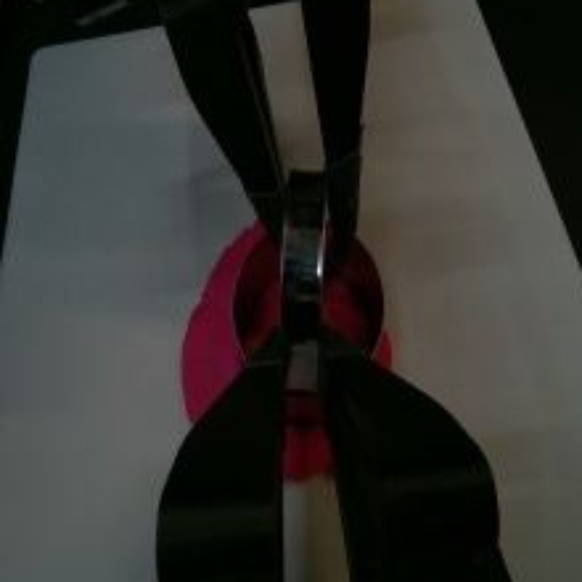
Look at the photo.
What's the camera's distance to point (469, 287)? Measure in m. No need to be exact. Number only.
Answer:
0.16
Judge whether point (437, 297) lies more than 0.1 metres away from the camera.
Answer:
yes
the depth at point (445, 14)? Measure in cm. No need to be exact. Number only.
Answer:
20
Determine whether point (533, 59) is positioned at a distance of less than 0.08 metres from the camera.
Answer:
no
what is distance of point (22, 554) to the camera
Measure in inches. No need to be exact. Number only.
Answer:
5
